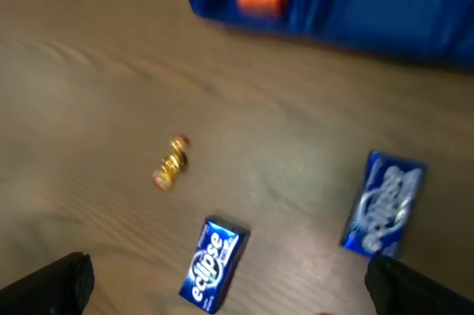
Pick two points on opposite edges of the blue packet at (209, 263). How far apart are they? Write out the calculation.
Actual size ≈ 3.7 cm
Edge pixels: (193, 258), (234, 272)
Size in pixels = √((234 - 193)² + (272 - 258)²) = 43 px
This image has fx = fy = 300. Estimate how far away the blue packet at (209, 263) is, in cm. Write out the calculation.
Distance = focal length × actual size / size in pixels = 300 × 3.7 / 43 = 25.8 cm
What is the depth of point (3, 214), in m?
0.388
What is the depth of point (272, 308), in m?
0.256
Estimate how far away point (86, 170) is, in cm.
34.2
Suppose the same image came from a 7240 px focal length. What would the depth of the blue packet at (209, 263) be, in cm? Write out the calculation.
Distance = focal length × actual size / size in pixels = 7240 × 3.7 / 43 = 623.0 cm
